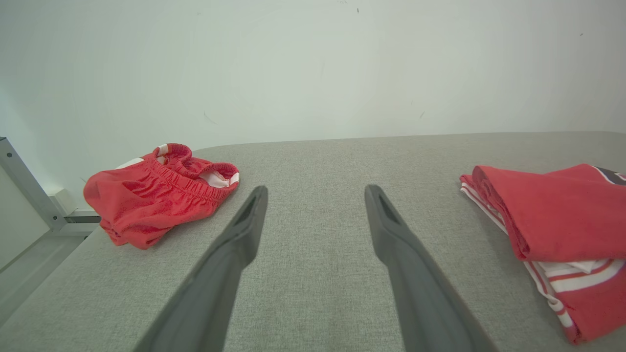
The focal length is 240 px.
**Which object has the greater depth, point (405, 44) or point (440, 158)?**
Point (405, 44).

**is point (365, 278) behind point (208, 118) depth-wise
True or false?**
False.

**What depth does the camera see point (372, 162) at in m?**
0.383 m.

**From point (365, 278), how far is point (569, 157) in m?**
0.423 m.

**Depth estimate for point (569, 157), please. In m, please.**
0.371 m.

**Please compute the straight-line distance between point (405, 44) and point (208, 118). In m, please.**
0.542 m.

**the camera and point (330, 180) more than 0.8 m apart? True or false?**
False.

